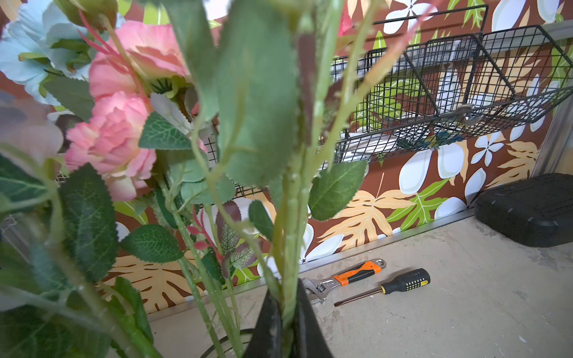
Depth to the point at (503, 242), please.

approximately 17.8 inches

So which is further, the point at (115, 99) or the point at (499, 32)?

the point at (499, 32)

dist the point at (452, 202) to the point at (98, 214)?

approximately 28.5 inches

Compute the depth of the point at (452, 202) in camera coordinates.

approximately 21.9 inches

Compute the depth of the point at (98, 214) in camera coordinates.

approximately 4.2 inches

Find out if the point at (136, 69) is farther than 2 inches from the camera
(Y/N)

Y

